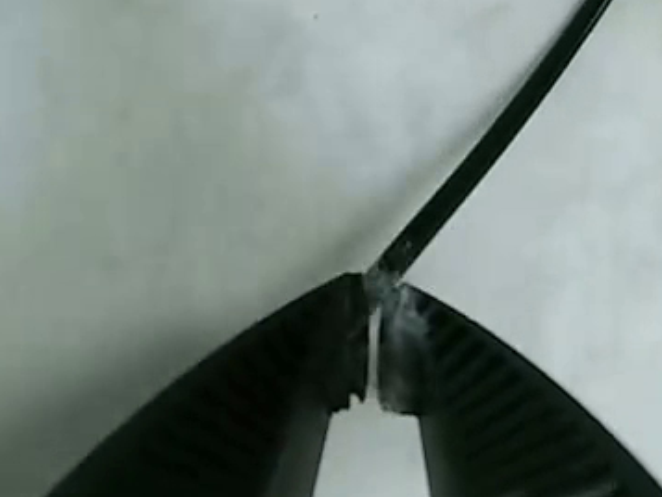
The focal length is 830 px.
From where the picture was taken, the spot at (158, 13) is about 6 in away.
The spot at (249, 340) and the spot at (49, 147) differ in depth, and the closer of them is the spot at (249, 340).
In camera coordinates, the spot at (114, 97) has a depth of 6 in.
